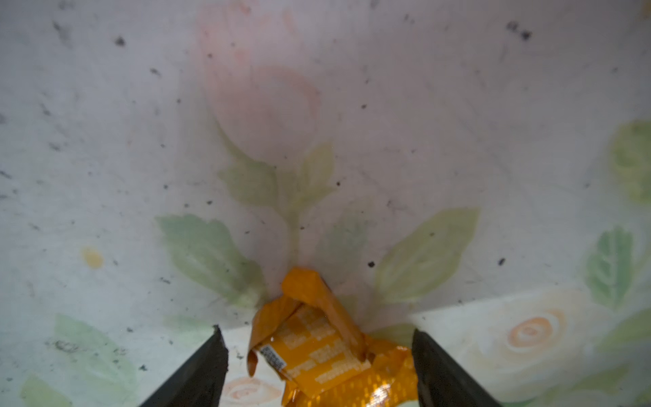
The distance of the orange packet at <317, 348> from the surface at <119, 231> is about 8.7 centimetres.
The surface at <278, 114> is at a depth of 7.2 centimetres.
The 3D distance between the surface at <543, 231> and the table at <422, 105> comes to 7.4 centimetres.
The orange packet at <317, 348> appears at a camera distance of 9.4 centimetres.
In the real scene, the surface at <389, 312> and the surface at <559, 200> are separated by 8.0 centimetres, point to point.
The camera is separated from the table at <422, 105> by 7.4 centimetres.
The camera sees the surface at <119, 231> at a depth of 8.5 centimetres.
